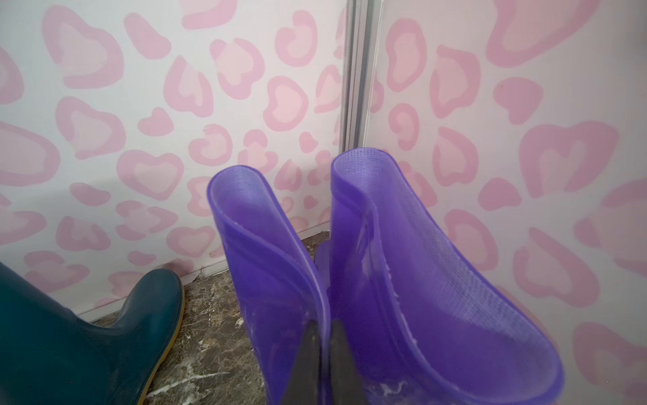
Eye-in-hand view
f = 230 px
Q: please estimate depth for the point at (566, 208)
A: Estimated at 18.0cm.
Q: Quick one: the point at (513, 161) or the point at (379, 77), which is farther out from the camera?
A: The point at (379, 77) sits farther back.
Q: What depth would a depth sensor at the camera report for the point at (175, 206)?
A: About 34.7cm.
Q: Q: distance between the point at (566, 208) and the point at (379, 77)?
A: Close to 25.0cm.
Q: Give me the range from the camera to the point at (399, 176).
A: Somewhere near 15.3cm.
